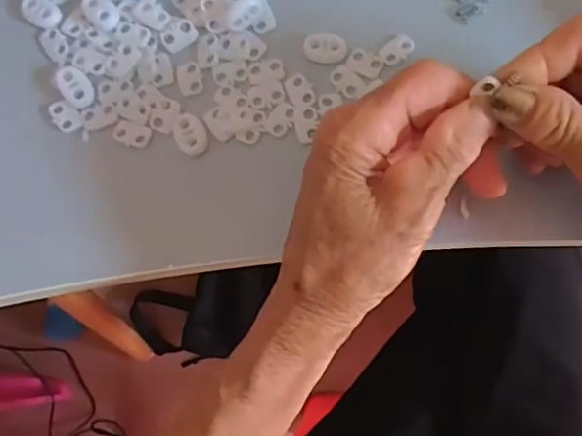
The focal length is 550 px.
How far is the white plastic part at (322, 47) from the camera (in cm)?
28.3
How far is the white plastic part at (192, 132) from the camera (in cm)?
27.8
